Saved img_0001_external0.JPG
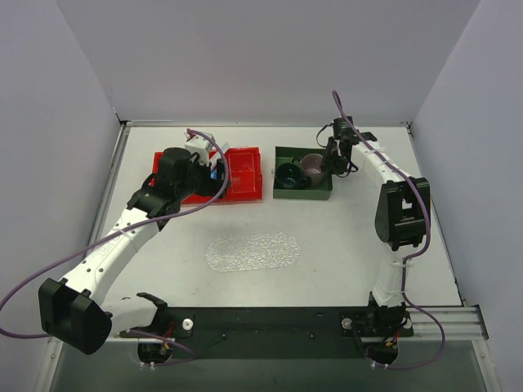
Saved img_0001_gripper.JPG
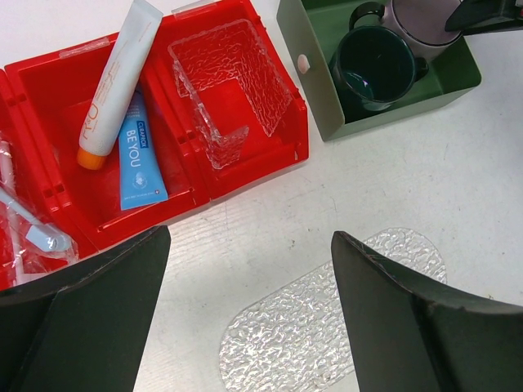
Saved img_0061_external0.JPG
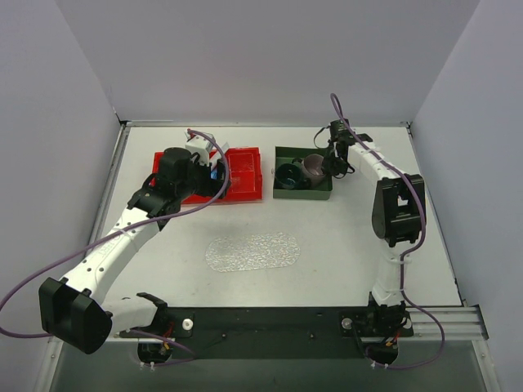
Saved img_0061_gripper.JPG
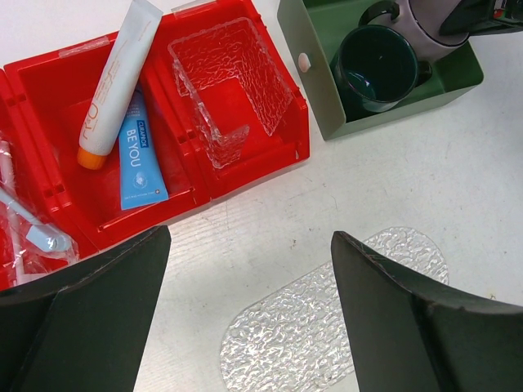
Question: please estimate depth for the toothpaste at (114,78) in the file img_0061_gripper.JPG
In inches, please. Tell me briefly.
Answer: I'd estimate 11.5 inches.

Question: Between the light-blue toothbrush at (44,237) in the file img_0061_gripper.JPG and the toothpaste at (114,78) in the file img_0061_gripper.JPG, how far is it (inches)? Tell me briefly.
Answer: The distance is about 6.0 inches.

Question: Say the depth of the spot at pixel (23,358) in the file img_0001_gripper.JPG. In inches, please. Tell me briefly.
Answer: Depth: 2.4 inches.

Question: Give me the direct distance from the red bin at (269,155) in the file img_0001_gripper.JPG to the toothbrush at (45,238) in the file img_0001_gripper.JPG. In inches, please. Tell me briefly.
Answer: About 8.6 inches, straight-line.

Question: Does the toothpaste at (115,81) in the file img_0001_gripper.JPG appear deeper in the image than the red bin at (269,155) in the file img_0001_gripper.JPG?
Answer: no

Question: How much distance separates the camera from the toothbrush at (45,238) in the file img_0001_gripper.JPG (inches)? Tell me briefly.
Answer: 10.5 inches from the camera.

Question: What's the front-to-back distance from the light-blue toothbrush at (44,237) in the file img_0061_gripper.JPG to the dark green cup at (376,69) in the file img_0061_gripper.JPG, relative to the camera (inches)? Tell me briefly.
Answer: Around 4.5 inches, I think.

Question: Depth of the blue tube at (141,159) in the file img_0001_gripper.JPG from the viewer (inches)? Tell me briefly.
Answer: Somewhere near 12.5 inches.

